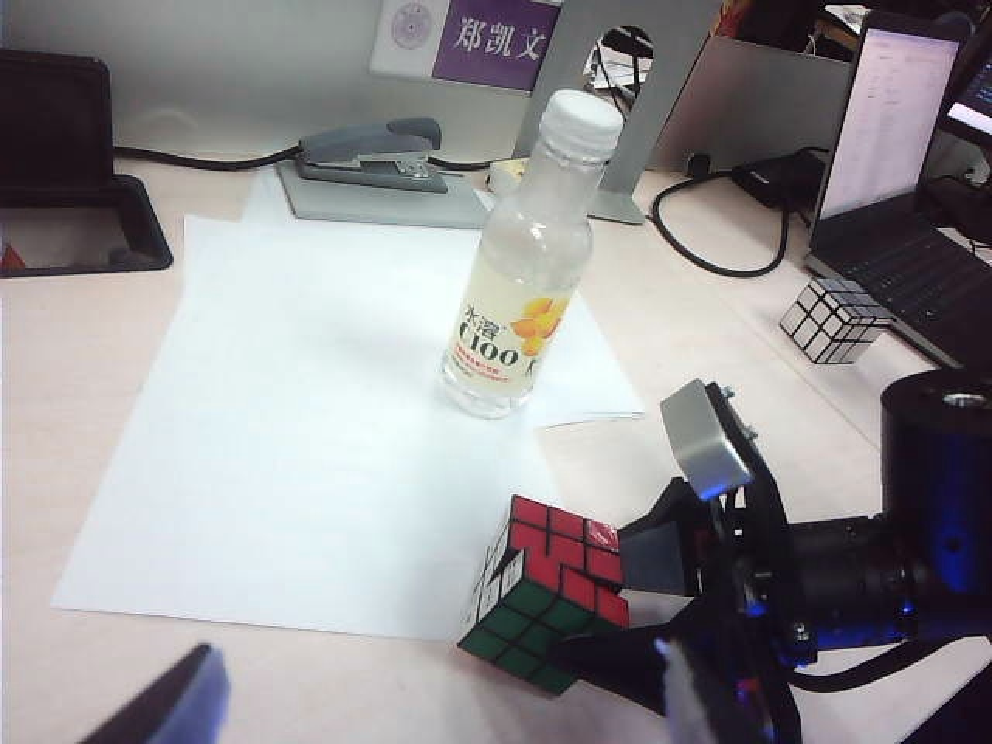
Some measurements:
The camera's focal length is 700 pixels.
I need to line up with the white paper sheet at (310, 403). How far sideways? Tell me briefly.

Around 4.5 in to the left.

Range to the white paper sheet at (310, 403)? Tell me briefly.

Roughly 16.7 in from the viewpoint.

How far is the drink bottle at (521, 295) beyond where the jaws currently end, along the gripper axis? Tell me briefly.

About 12.1 in, forward only.

Are the gripper and the drink bottle at (521, 295) aligned to within 1 in? Answer yes or no.

no

